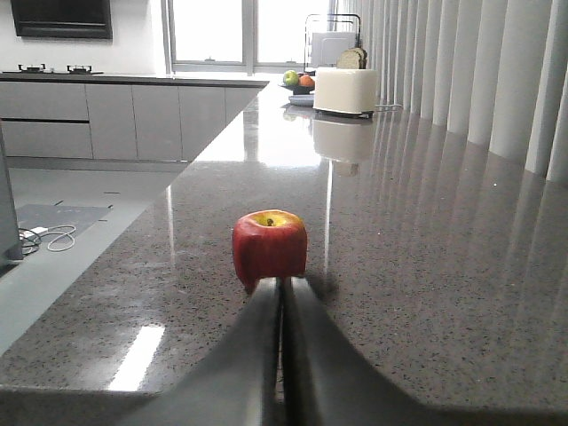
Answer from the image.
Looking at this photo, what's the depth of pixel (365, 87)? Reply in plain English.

Its depth is about 1501 mm.

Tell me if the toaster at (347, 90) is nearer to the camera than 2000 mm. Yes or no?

yes

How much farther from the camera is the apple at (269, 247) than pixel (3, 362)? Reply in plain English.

Roughly 77 mm.

